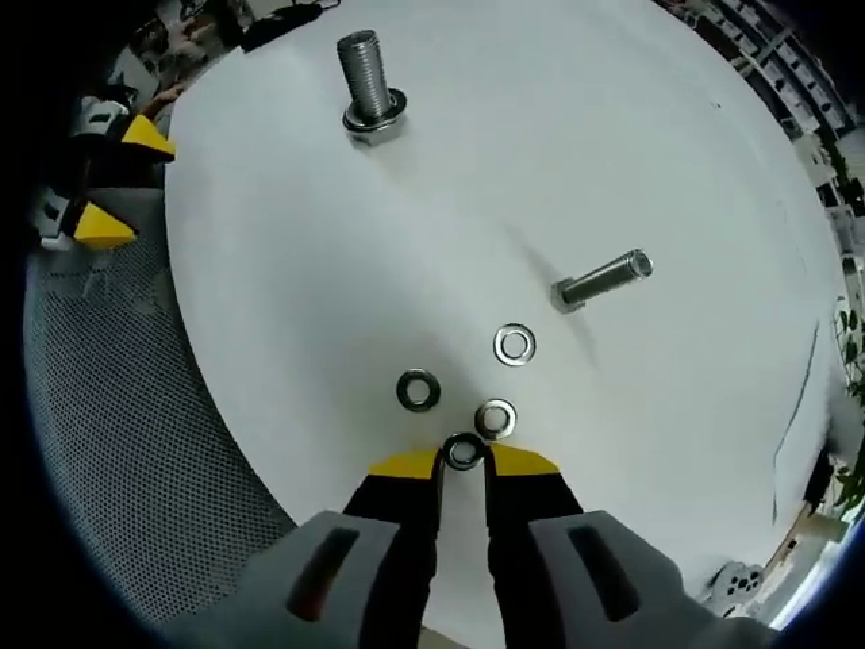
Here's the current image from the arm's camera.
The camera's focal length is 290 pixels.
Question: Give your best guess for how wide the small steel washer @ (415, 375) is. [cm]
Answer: 2 centimetres, roughly.

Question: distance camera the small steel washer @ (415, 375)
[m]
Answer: Looks like 0.13 metres.

